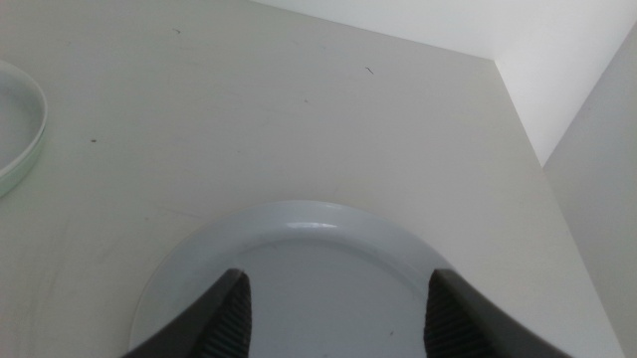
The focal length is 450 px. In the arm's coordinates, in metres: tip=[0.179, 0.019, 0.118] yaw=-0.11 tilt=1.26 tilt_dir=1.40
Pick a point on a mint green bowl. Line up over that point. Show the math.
Mint green bowl: at (20, 134)
Spot straight below the gripper: below the picture
Offset right in the picture ≈ -0.201 m
Offset up in the picture ≈ 0.196 m
Picture right, in the arm's axes = (cos(yaw), sin(yaw)) = (cos(-0.11), sin(-0.11)) = (0.994, -0.110)
Picture up, in the arm's axes = (-sin(yaw), cos(yaw)) = (0.110, 0.994)
Move = offset right × picture right + offset up × picture up = -0.201 × (0.994, -0.110) + 0.196 × (0.110, 0.994) = (-0.178, 0.217) m
Target = tip + move = (0.179, 0.019) + (-0.178, 0.217) = (0.001, 0.236) m
Length of the move = √((-0.178)² + 0.217²) = 0.281 m
Already lined up (within 0.02 m)? 0.281 ≥ 0.02, so no
